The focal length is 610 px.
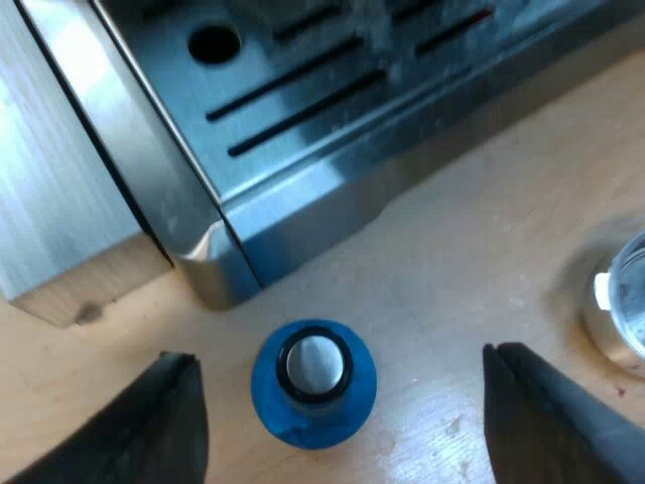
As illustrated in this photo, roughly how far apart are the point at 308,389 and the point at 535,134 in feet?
0.570

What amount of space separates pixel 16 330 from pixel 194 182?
10.8cm

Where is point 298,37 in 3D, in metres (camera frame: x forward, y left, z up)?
(0.228, 0.012, 0.082)

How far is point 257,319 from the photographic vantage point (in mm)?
260

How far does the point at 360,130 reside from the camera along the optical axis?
0.221 meters

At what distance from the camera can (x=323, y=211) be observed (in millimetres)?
227

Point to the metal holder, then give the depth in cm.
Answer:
[620,313], 23.0 cm

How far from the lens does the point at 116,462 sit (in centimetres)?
7.9

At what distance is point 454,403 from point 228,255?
0.371 feet

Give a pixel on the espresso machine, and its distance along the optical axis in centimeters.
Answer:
(302,192), 21.7 centimeters

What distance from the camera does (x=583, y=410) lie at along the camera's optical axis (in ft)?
0.290

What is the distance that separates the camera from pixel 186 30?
0.744 ft

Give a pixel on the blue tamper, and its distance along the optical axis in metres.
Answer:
(313, 381), 0.186 metres

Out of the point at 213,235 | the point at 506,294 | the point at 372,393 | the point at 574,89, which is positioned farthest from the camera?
the point at 574,89

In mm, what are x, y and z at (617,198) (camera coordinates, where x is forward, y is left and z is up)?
(280, -130, 27)

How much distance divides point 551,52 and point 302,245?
0.121 m

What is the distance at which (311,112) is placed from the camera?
22.2 centimetres

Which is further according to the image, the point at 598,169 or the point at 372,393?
the point at 598,169

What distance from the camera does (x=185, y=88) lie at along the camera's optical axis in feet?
0.725

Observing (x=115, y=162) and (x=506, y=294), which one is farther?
(x=506, y=294)
